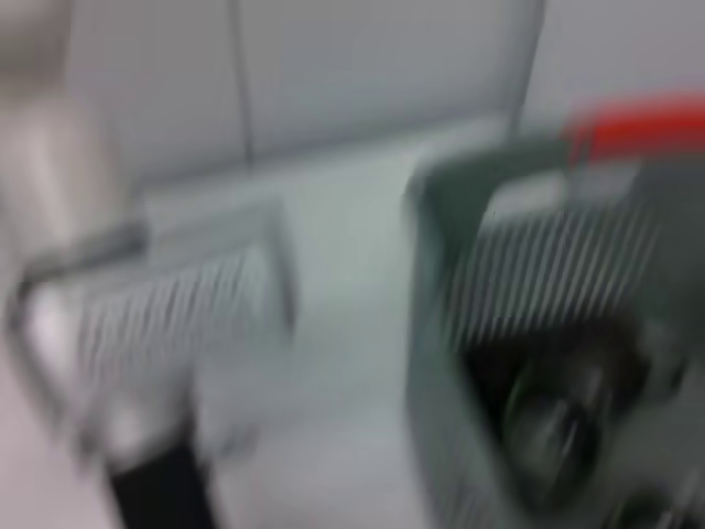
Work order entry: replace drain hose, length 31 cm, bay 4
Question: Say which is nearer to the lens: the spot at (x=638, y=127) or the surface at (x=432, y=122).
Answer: The spot at (x=638, y=127)

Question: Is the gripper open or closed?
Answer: The photo is too blurry to tell whether the gripper is open or closed.

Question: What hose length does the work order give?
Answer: 31 cm

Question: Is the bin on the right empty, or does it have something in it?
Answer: It has some things in it.

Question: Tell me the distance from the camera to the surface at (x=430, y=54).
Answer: 27.6 inches

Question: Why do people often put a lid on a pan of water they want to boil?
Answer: A lid keeps the heat in, so the water boils sooner.

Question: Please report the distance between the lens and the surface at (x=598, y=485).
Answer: 18.3 inches

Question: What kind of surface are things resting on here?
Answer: A plain, pale surface

